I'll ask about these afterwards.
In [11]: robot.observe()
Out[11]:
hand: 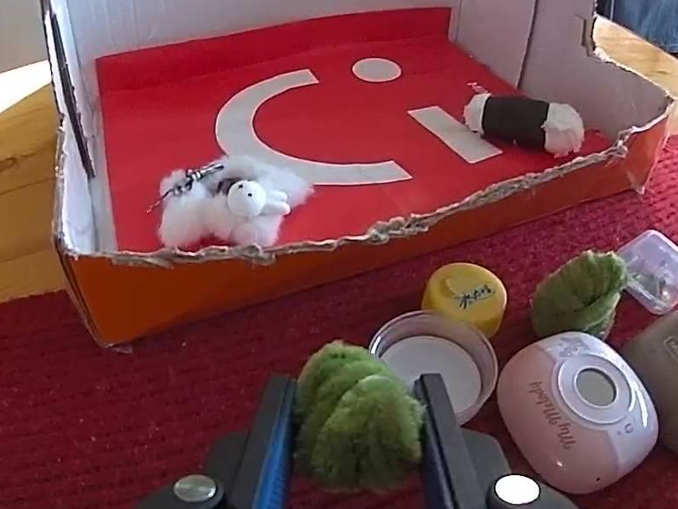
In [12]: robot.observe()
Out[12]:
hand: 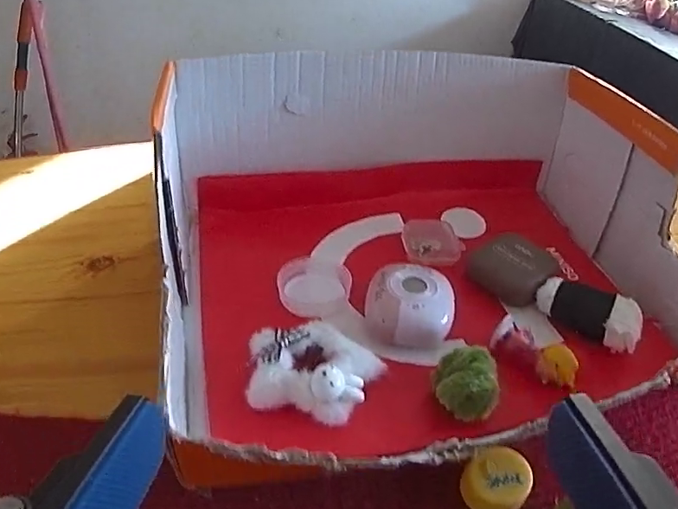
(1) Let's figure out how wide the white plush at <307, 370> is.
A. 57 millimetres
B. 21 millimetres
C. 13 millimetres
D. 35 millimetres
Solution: A.
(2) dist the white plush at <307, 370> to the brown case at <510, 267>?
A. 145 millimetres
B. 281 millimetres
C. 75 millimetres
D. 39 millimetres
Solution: A.
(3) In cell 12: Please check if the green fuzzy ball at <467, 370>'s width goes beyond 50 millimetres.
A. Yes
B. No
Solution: B.
